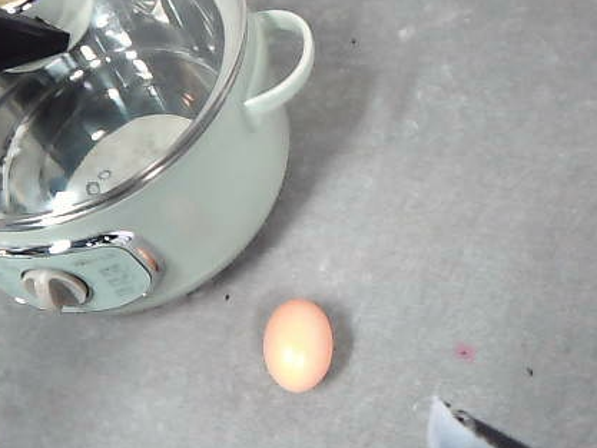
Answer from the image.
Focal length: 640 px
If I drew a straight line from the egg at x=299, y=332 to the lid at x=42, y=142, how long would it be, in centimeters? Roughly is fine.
26 cm
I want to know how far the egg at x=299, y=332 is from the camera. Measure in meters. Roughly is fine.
0.39 m
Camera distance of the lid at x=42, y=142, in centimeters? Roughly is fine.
51 cm
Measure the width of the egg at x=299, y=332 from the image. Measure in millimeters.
42 mm
